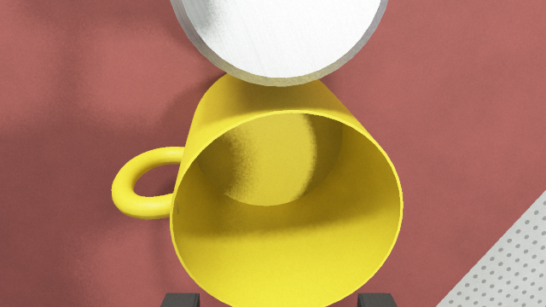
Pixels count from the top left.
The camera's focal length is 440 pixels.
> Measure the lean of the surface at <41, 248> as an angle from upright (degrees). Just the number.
90
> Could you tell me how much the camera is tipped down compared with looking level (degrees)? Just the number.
67
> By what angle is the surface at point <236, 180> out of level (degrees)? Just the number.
0
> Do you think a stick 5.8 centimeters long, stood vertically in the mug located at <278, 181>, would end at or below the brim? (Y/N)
Y
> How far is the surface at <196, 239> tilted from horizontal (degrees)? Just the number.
90
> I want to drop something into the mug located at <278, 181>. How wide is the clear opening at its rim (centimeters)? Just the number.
9.5
